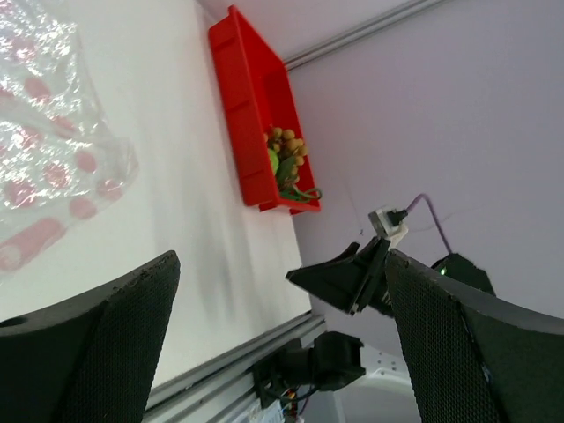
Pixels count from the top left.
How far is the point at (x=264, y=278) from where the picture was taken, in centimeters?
68 cm from the camera.

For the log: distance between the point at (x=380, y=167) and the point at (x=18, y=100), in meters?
About 0.79 m, straight-line.

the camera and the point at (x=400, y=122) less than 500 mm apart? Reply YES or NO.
NO

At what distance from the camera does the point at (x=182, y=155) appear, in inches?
That's 21 in.

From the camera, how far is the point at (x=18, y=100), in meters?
I'd estimate 0.32 m.

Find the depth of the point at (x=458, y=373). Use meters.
It's roughly 0.09 m from the lens.

